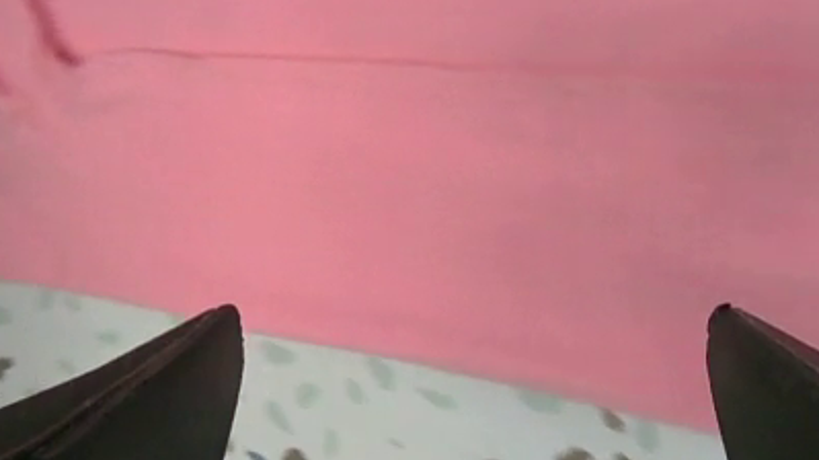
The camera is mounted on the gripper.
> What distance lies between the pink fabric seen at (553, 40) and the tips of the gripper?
12 cm.
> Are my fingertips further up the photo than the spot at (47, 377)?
Yes.
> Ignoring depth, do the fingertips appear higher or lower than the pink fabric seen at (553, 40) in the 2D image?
Lower.
